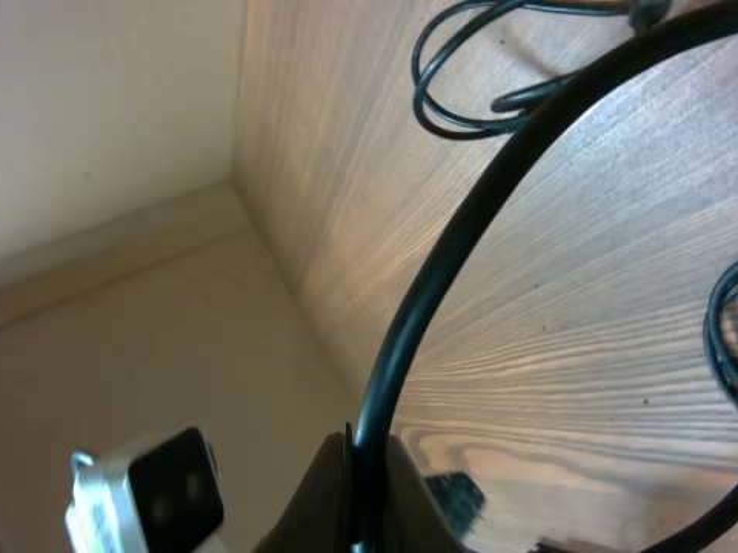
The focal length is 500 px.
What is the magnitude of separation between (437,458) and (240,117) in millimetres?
619

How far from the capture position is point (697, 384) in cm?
31.4

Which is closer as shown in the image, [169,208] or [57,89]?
[57,89]

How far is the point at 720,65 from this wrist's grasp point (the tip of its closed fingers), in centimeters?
25.1

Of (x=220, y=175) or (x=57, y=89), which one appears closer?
(x=57, y=89)

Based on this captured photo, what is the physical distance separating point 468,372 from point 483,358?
0.151ft

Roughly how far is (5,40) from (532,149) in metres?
0.609

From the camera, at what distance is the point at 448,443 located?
67.7cm

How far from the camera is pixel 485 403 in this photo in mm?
545

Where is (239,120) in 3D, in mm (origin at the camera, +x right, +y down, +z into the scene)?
(-214, -257, 817)

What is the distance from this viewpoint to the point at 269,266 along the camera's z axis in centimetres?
99.3

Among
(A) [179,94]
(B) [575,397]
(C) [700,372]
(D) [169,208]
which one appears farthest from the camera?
(D) [169,208]

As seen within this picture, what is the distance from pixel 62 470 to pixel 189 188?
53.7 cm

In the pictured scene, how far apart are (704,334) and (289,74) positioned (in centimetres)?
50.5

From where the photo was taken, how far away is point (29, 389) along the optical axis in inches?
32.81

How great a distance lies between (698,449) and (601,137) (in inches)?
8.64

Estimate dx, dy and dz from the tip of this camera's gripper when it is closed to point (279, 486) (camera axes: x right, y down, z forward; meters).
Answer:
(-0.161, 0.343, 0.799)

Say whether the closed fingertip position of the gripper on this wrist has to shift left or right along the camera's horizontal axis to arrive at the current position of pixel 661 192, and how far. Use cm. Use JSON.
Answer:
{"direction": "right", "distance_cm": 16.6}

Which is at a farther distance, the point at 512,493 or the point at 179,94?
the point at 179,94

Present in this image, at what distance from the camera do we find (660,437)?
358mm

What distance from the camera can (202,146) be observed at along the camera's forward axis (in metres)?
0.853

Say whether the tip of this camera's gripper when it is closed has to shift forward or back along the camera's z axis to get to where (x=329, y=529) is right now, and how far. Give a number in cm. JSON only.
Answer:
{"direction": "back", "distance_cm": 3.5}

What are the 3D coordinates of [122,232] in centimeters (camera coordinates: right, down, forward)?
(-45.9, -8.2, 91.8)

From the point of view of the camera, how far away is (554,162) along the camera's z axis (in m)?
0.332

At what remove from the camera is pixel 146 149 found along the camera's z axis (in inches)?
30.61

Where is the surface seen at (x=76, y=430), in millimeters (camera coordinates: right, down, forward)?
(-499, 263, 838)

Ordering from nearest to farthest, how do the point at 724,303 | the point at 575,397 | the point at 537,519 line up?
the point at 724,303 → the point at 575,397 → the point at 537,519
